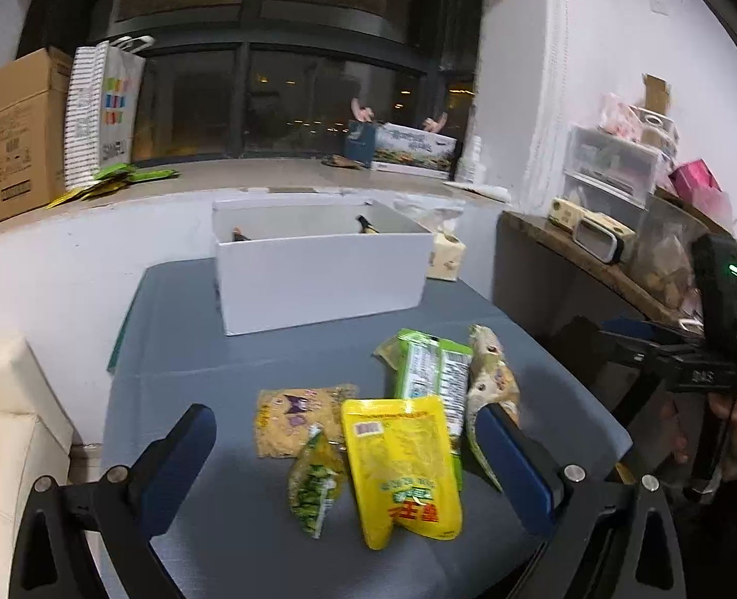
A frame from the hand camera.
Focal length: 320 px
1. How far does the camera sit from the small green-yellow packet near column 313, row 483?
I'd estimate 18.0 cm.
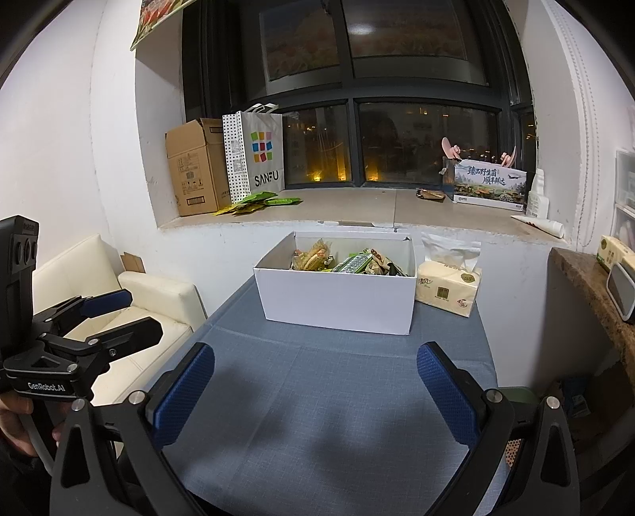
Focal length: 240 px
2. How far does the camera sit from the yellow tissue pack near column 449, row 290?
I'd estimate 41.7 cm.
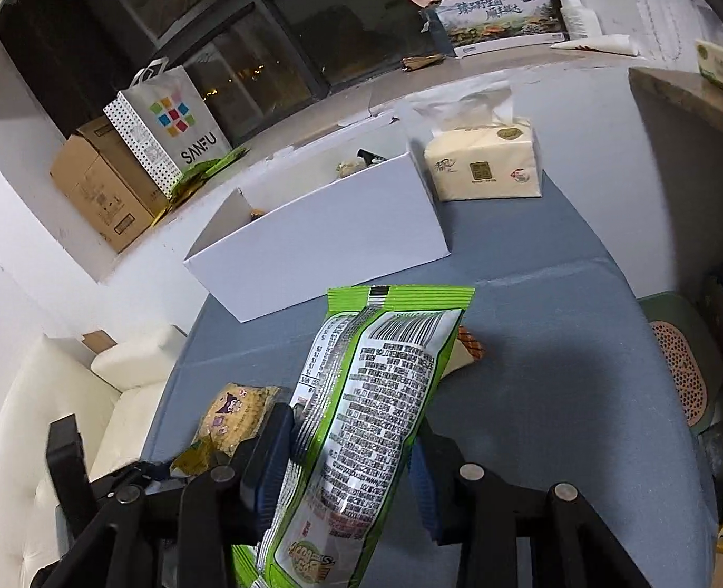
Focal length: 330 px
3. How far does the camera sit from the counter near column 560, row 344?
I'd estimate 20.8 cm.
